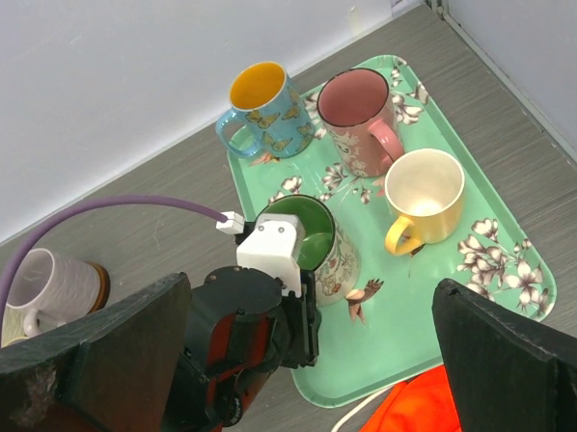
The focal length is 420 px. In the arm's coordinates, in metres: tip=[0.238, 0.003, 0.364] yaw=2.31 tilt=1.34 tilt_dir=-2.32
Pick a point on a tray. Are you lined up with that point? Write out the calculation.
Tray: at (377, 351)
Spot straight below the gripper: (418, 385)
Gap right in the image ≈ -0.044 m
Gap up in the image ≈ 0.041 m
Image right, in the arm's axes = (cos(yaw), sin(yaw)) = (cos(2.31), sin(2.31)) = (-0.674, 0.739)
Image up, in the arm's axes = (-sin(yaw), cos(yaw)) = (-0.739, -0.674)
Move = gap right × image right + gap up × image up = -0.044 × (-0.674, 0.739) + 0.041 × (-0.739, -0.674) = (-0.001, -0.060) m
Target = tip + move = (0.238, 0.003) + (-0.001, -0.060) = (0.237, -0.057) m
Length of the move = √((-0.001)² + (-0.060)²) = 0.060 m
Lined up (within 0.02 m)? 0.060 ≥ 0.02, so no
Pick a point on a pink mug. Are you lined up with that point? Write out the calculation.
Pink mug: at (354, 105)
Spot straight below the gripper: (418, 385)
Gap right in the image ≈ -0.031 m
Gap up in the image ≈ 0.314 m
Image right, in the arm's axes = (cos(yaw), sin(yaw)) = (cos(2.31), sin(2.31)) = (-0.674, 0.739)
Image up, in the arm's axes = (-sin(yaw), cos(yaw)) = (-0.739, -0.674)
Move = gap right × image right + gap up × image up = -0.031 × (-0.674, 0.739) + 0.314 × (-0.739, -0.674) = (-0.211, -0.235) m
Target = tip + move = (0.238, 0.003) + (-0.211, -0.235) = (0.027, -0.232) m
Length of the move = √((-0.211)² + (-0.235)²) = 0.316 m
Lined up (within 0.02 m)? 0.316 ≥ 0.02, so no
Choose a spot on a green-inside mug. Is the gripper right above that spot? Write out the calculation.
Green-inside mug: at (329, 257)
Spot straight below the gripper: (418, 385)
Gap right in the image ≈ -0.067 m
Gap up in the image ≈ 0.119 m
Image right, in the arm's axes = (cos(yaw), sin(yaw)) = (cos(2.31), sin(2.31)) = (-0.674, 0.739)
Image up, in the arm's axes = (-sin(yaw), cos(yaw)) = (-0.739, -0.674)
Move = gap right × image right + gap up × image up = -0.067 × (-0.674, 0.739) + 0.119 × (-0.739, -0.674) = (-0.043, -0.130) m
Target = tip + move = (0.238, 0.003) + (-0.043, -0.130) = (0.195, -0.127) m
Length of the move = √((-0.043)² + (-0.130)²) = 0.137 m
Lined up (within 0.02 m)? 0.137 ≥ 0.02, so no
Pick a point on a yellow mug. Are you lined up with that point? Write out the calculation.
Yellow mug: at (425, 175)
Spot straight below the gripper: (418, 385)
Gap right in the image ≈ 0.039 m
Gap up in the image ≈ 0.218 m
Image right, in the arm's axes = (cos(yaw), sin(yaw)) = (cos(2.31), sin(2.31)) = (-0.674, 0.739)
Image up, in the arm's axes = (-sin(yaw), cos(yaw)) = (-0.739, -0.674)
Move = gap right × image right + gap up × image up = 0.039 × (-0.674, 0.739) + 0.218 × (-0.739, -0.674) = (-0.187, -0.118) m
Target = tip + move = (0.238, 0.003) + (-0.187, -0.118) = (0.051, -0.115) m
Length of the move = √((-0.187)² + (-0.118)²) = 0.221 m
Lined up (within 0.02 m)? 0.221 ≥ 0.02, so no
